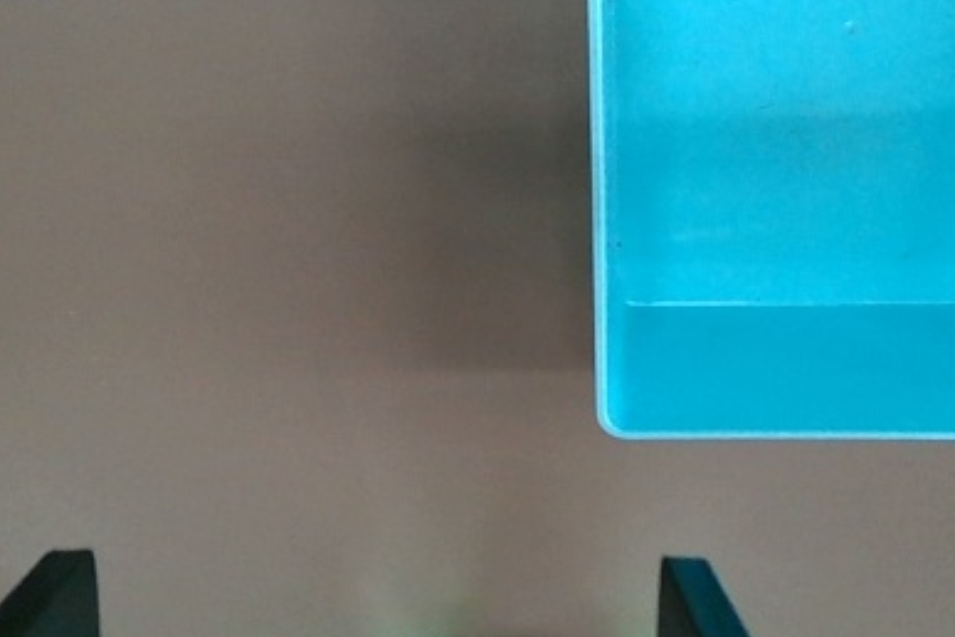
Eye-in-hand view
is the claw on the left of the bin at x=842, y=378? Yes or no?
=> Yes.
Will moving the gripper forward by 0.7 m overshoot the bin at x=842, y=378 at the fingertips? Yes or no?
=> Yes.
